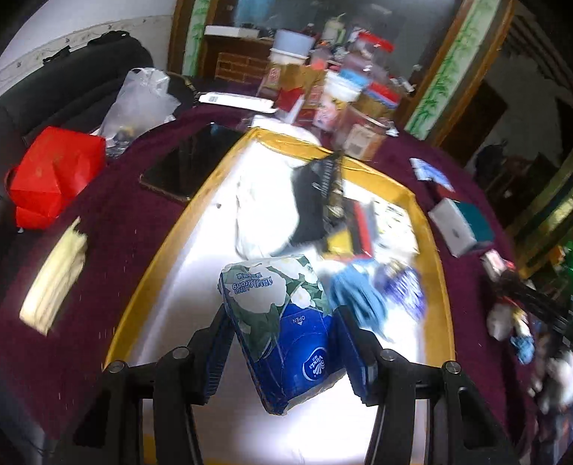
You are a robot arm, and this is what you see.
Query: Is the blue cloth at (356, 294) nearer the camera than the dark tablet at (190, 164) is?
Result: yes
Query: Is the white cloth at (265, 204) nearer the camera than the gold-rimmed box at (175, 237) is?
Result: no
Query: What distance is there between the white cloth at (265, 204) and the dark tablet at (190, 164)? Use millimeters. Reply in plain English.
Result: From the white cloth at (265, 204) to the dark tablet at (190, 164) it is 110 millimeters.
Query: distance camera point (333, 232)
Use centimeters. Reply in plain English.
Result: Seen from the camera, point (333, 232) lies at a depth of 18.3 centimeters.
